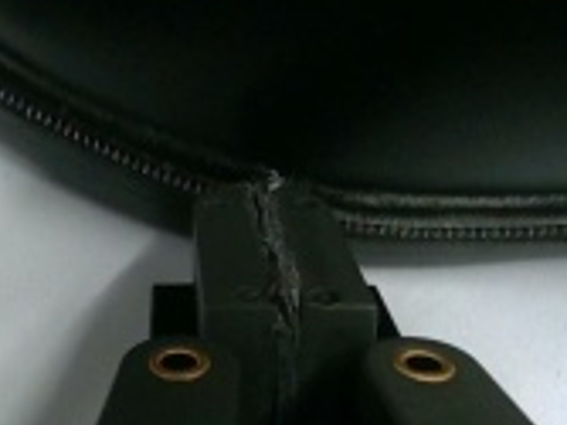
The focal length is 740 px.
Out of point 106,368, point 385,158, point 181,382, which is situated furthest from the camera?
point 106,368

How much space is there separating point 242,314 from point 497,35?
0.055 meters

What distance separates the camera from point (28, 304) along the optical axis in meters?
0.120

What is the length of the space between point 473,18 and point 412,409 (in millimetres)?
58

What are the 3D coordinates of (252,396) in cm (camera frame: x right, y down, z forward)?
(-0.4, 1.9, 7.9)

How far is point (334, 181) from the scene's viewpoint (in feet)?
0.332

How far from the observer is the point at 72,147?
10.1 centimetres

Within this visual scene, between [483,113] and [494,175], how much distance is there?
0.017 meters

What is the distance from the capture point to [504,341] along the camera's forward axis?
0.132m

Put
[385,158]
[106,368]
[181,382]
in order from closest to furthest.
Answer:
[181,382] → [385,158] → [106,368]

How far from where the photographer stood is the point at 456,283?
0.125 m

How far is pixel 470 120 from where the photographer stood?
112mm

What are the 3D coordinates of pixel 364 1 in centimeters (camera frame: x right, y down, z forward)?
(1.1, -2.9, 10.3)

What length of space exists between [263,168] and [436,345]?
36mm

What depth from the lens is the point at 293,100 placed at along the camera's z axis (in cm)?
9.4

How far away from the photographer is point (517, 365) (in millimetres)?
131

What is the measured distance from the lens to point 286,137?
0.098 m

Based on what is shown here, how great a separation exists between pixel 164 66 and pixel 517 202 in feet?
0.161

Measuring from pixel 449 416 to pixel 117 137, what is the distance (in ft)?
0.188

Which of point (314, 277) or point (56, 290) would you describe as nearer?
point (314, 277)

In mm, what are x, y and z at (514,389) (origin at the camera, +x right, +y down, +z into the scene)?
(38, 29, 129)

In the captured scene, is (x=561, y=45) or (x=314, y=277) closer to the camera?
(x=314, y=277)

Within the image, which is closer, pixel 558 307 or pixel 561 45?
pixel 561 45
